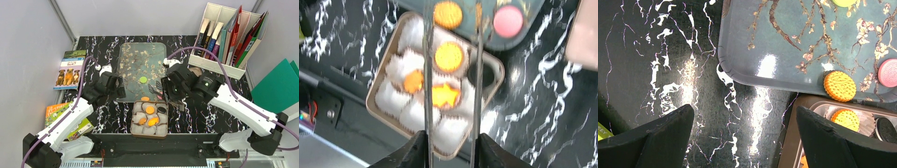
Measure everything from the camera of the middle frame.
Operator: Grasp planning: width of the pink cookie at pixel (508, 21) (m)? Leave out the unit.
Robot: 0.046
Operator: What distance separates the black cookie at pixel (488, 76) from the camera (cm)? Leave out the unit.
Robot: 33.8
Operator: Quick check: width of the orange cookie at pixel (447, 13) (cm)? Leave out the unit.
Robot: 4.5
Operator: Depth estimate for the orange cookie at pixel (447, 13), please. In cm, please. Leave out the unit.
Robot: 32.6
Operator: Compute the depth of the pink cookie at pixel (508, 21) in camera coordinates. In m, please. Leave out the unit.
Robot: 0.324
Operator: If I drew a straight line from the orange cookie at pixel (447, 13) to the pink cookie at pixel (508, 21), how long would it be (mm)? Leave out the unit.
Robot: 97
